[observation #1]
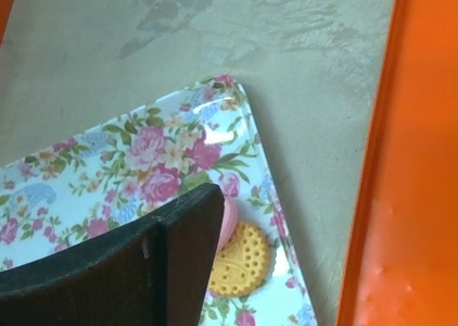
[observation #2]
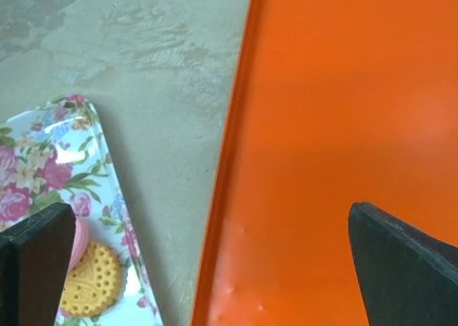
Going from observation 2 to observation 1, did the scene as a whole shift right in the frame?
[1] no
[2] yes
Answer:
2
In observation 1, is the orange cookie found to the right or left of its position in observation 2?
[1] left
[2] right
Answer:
2
